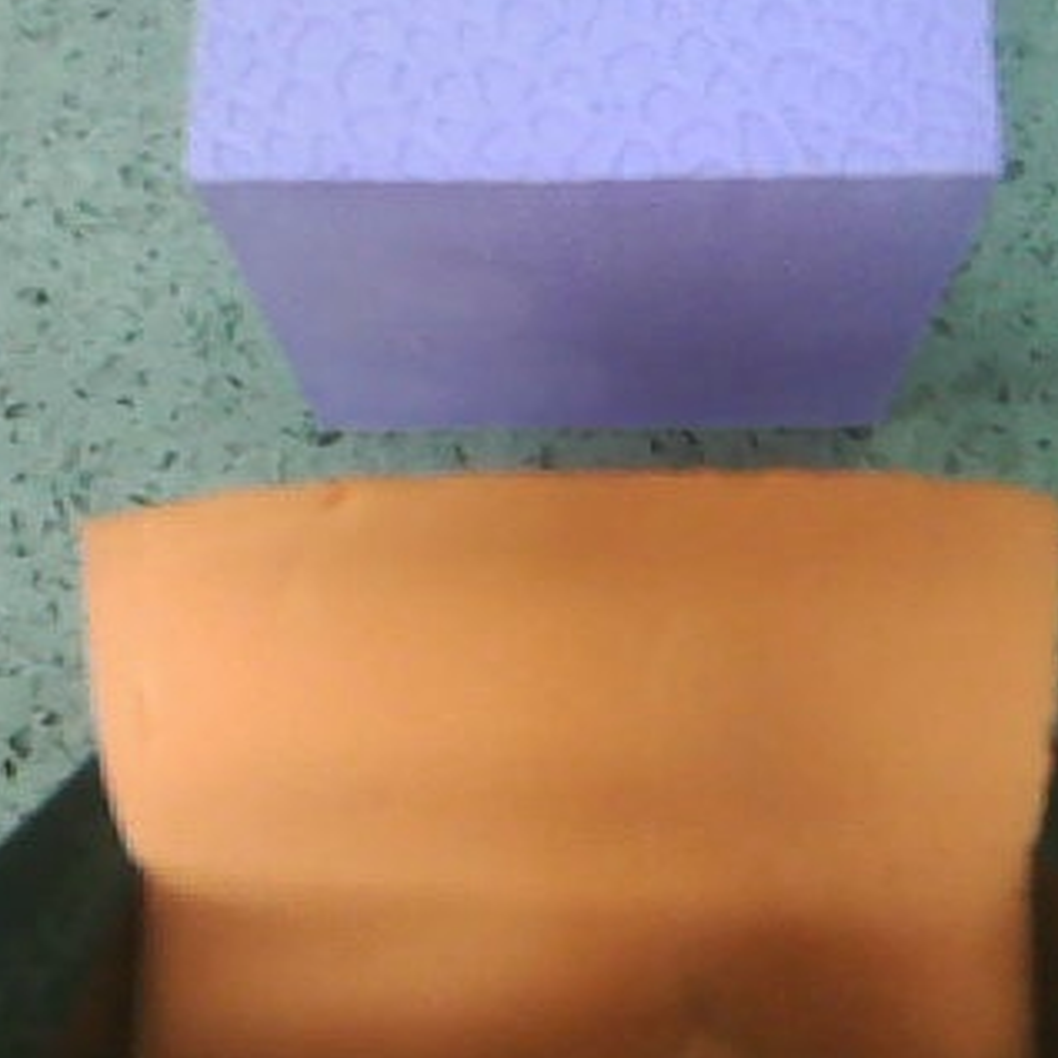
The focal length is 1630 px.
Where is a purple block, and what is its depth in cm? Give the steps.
Location: (595, 118)
Opposite edges: (195, 63), (989, 63)
Size in the image = 989 - 195 = 794 px
Real size ≈ 5.9 cm
Depth = focal length · real size / size in the image = 1630 · 5.9 / 794 = 12.1 cm
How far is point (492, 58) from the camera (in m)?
0.123
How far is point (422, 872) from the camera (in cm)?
8.7
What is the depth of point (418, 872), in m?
0.087
